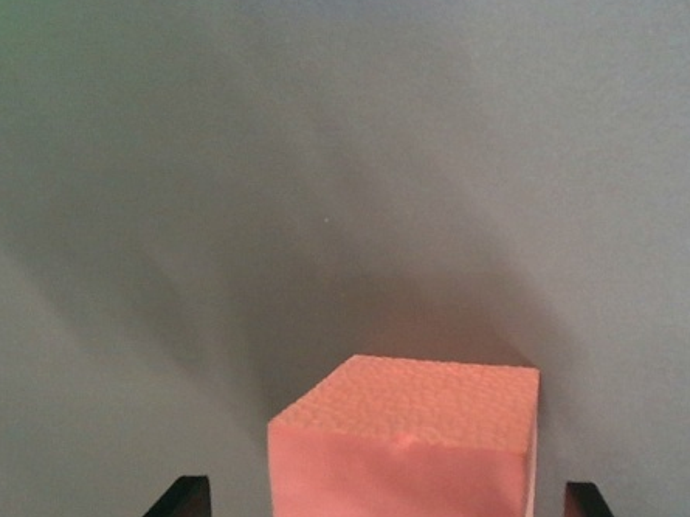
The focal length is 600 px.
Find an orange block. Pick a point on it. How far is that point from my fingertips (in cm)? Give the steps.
Where the fingertips would meet: pixel (388, 512), depth ≈ 16.4 cm
Orange block: pixel (402, 463), depth ≈ 12.6 cm
Forward = object depth - fingertip depth = 12.6 - 16.4 = -3.8 cm
Right of the fingertips ≈ 0.5 cm
Down from the fingertips ≈ -2.5 cm
Total distance = √(forward² + right² + down²) = √((-3.8)² + 0.5² + (-2.5)²) = 4.6 cm
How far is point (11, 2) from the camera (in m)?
0.183
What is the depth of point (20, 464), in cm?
23.2
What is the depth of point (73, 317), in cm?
21.0
